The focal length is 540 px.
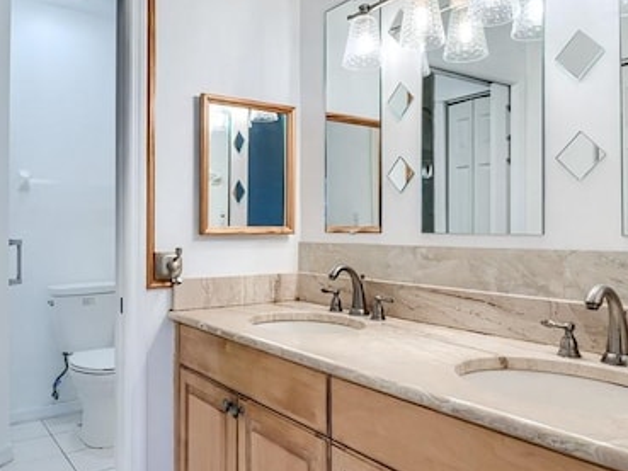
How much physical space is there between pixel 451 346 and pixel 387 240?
603 millimetres

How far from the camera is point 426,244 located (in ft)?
5.89

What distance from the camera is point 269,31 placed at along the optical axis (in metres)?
2.21

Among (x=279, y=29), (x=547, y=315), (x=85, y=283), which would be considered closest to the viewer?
(x=547, y=315)

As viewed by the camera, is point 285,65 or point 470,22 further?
point 285,65

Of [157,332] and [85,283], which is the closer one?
[157,332]

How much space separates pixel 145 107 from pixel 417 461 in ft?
4.67

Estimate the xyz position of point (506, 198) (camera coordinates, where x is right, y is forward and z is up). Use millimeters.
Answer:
(547, 1564, 107)

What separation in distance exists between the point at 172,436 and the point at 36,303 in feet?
5.72

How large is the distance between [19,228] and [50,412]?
44.3 inches

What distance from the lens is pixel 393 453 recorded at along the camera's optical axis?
108 cm

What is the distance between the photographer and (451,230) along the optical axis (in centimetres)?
171

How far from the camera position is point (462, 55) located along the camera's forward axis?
1.66 meters

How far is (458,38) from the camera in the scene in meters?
1.65

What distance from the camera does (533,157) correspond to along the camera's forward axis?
1.50m

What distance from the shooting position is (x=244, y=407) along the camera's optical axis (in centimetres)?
152

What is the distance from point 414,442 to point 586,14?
1118 millimetres

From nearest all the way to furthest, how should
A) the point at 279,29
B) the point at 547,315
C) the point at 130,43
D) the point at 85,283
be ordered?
1. the point at 547,315
2. the point at 130,43
3. the point at 279,29
4. the point at 85,283

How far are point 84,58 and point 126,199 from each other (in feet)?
6.52

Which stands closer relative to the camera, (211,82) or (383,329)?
(383,329)

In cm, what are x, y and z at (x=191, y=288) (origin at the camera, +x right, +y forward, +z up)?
(-45, 197, -19)

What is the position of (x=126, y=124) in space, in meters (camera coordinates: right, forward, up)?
(-0.65, 1.85, 0.38)

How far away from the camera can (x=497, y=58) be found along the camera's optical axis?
1586mm
